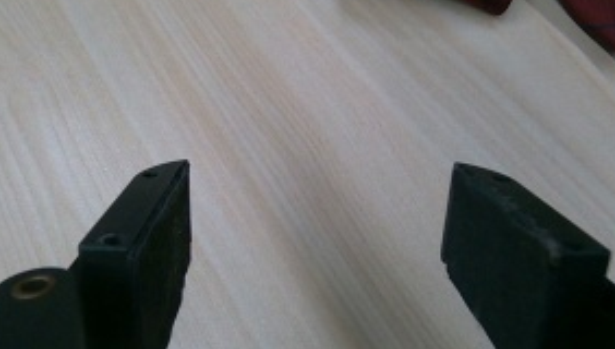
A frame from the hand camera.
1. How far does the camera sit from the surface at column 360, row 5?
About 18.1 centimetres.
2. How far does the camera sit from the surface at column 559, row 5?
About 17.5 centimetres.
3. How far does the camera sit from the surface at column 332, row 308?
About 15.7 centimetres.
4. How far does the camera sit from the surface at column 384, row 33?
About 17.8 centimetres.
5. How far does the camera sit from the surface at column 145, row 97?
About 18.0 centimetres.
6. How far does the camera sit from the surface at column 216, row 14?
About 18.6 centimetres.
